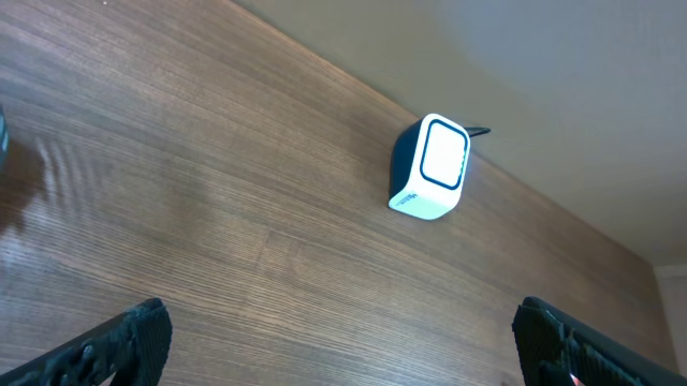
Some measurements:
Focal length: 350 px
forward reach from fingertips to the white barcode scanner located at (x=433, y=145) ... 36.7 cm
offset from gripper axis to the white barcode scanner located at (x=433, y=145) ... right: 11.6 cm / down: 7.1 cm
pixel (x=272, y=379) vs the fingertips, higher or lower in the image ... lower
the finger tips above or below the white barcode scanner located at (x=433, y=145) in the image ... below
